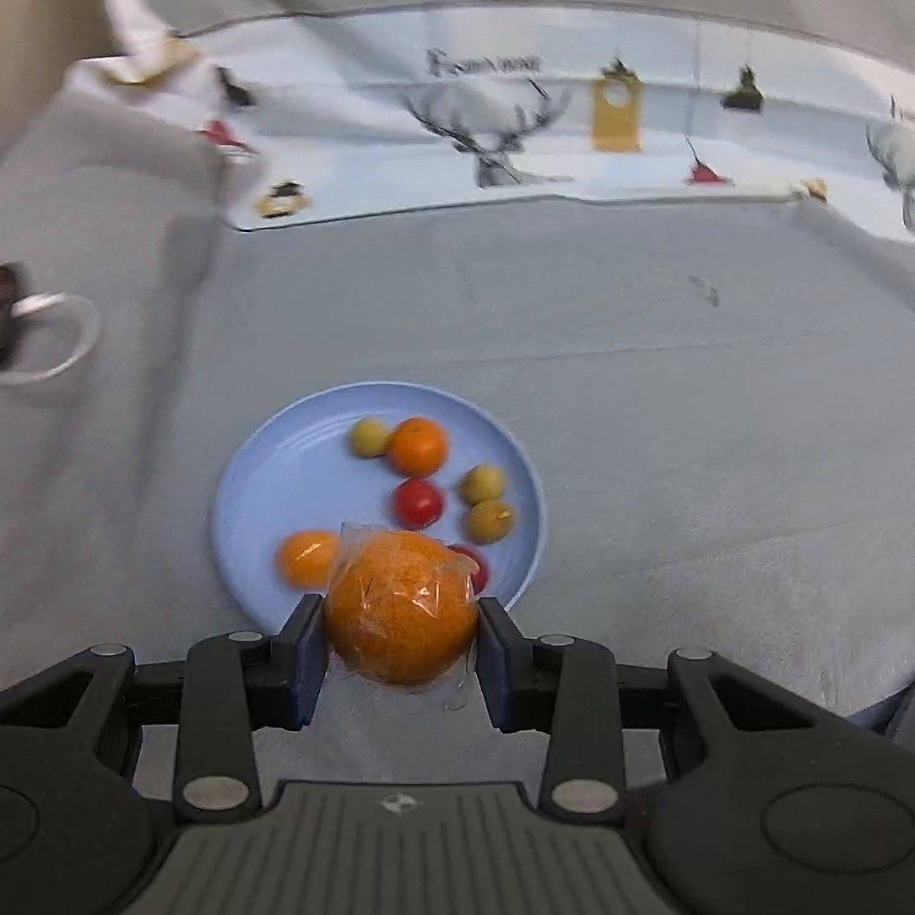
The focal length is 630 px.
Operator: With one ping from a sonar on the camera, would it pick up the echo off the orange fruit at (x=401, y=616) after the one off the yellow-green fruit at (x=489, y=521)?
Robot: No.
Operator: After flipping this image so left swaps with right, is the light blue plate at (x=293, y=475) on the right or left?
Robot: Right.
